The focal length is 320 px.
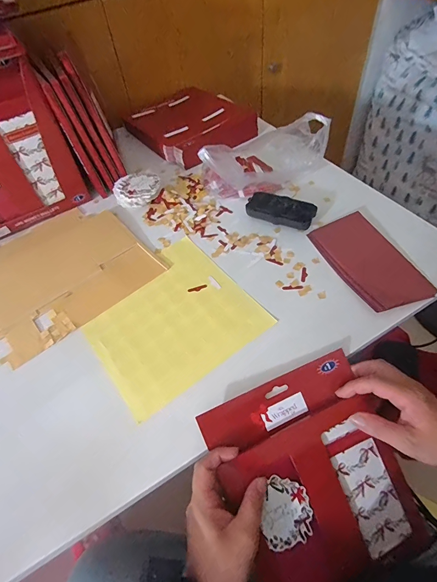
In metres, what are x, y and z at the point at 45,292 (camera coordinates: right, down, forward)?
(-0.262, 0.003, 0.488)

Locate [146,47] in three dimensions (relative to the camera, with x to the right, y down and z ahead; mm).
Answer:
(-164, -552, 768)

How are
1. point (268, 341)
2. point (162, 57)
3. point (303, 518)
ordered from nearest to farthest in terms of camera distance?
point (303, 518) → point (268, 341) → point (162, 57)

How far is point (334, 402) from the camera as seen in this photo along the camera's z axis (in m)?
0.37

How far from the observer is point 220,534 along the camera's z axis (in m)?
0.28

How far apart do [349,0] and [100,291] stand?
3.947 feet

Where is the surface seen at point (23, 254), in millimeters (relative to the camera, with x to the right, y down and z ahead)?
(-320, -58, 535)

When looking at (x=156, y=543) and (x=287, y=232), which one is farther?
(x=287, y=232)

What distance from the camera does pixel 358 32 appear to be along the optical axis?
3.660 feet

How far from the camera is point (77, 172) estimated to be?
0.58 metres

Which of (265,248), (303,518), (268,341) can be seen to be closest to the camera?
(303,518)

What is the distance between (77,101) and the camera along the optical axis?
0.52 metres

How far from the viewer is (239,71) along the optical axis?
909mm

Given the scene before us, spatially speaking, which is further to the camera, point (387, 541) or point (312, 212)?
point (312, 212)

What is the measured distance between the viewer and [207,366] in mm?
400

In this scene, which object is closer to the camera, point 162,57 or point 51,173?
point 51,173

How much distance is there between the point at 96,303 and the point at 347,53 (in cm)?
124.1

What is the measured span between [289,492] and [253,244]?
35.0cm

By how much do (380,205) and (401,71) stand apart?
0.89m

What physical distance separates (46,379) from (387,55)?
144.1 cm

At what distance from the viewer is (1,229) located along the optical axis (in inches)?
22.31

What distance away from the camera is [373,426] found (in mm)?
328

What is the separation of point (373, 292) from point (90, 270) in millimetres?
419
